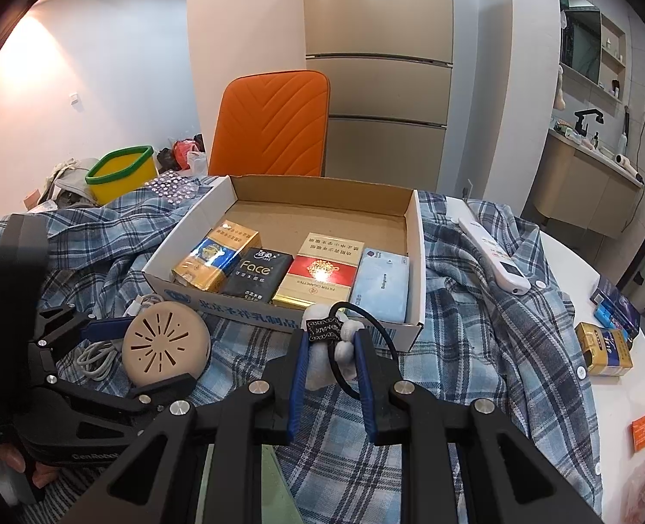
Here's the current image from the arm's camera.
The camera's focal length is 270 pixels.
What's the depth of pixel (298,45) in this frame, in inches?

42.2 in

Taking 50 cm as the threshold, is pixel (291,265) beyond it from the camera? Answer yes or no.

no

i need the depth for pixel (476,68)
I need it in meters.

0.929 m

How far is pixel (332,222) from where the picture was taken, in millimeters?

302 mm

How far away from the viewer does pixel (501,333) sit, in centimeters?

17.9 cm

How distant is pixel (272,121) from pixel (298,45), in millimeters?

988 mm

